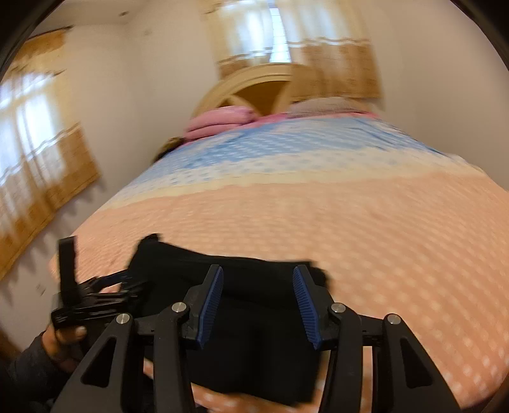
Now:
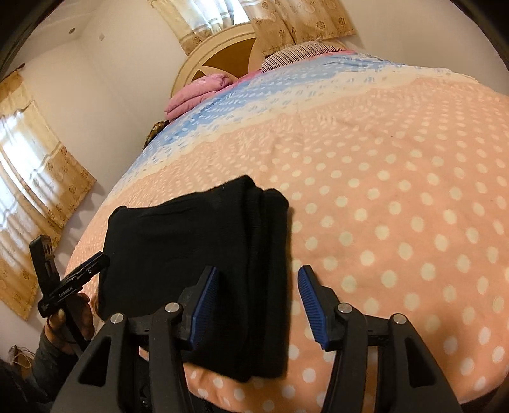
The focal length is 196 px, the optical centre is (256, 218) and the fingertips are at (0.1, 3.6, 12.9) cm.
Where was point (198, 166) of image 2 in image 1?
[232, 213]
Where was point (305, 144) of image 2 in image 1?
[339, 226]
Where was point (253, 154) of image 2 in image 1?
[292, 222]
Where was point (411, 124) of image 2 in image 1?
[424, 228]
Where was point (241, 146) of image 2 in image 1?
[278, 207]
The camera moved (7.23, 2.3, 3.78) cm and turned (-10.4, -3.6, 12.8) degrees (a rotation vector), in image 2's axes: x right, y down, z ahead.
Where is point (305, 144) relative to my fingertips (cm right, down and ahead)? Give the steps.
Match in image 1: (339, 226)
Lens distortion: too large to triangulate
Depth ≈ 20.6 cm
Right of the camera ≈ 5.6 cm
Down from the camera ≈ -8.4 cm
Offset = (right, down, depth) - fingertips = (5.6, -8.4, 20.6) - (0.1, 3.6, 12.9) = (5.5, -12.0, 7.7) cm
Between the fingers? no
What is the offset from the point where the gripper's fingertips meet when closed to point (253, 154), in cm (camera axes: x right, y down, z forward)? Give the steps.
Match in image 1: (292, 222)
Lens distortion: small
Corrected for the turn = (292, 222) rotated by (10.4, 3.6, -12.8) degrees = (301, 176)
Parallax in x = 301 - 253 = 48 px
Pixels from centre = 301 - 256 = 45 px
Depth = (focal length · move right - pixels from centre · move ahead) / parallax = (196 · 7.23 - 45 · 3.78) / 48 = (1417.08 - 170.1) / 48 = 1246.98 / 48 = 26.0 cm
Right of the camera ≈ -0.4 cm
Down from the camera ≈ -8.8 cm
Offset = (right, down, depth) - fingertips = (-0.4, -8.8, 26.0) - (0.1, 3.6, 12.9) = (-0.5, -12.4, 13.1) cm
Between the fingers? no
